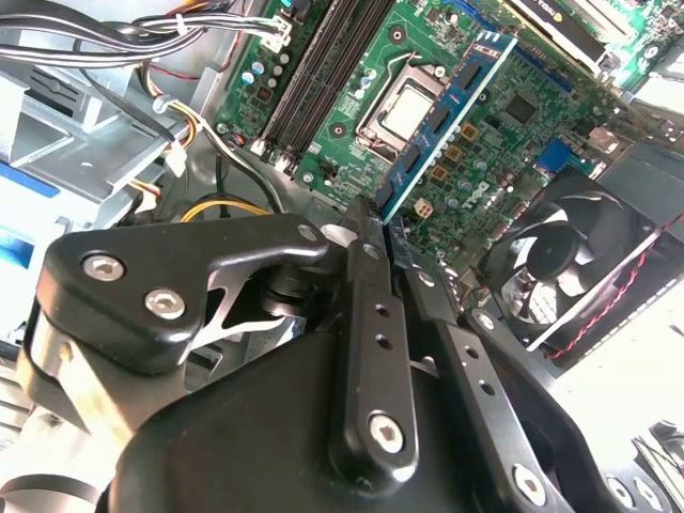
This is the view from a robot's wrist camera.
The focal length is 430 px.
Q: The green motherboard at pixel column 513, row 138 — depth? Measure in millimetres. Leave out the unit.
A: 317
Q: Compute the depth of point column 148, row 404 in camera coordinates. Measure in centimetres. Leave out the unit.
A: 6.8
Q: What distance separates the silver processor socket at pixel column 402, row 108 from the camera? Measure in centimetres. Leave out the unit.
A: 29.9
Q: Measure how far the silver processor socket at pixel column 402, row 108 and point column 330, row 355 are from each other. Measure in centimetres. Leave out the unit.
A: 25.0
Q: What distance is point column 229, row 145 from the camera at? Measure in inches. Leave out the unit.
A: 12.4
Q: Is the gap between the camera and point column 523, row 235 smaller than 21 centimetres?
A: no
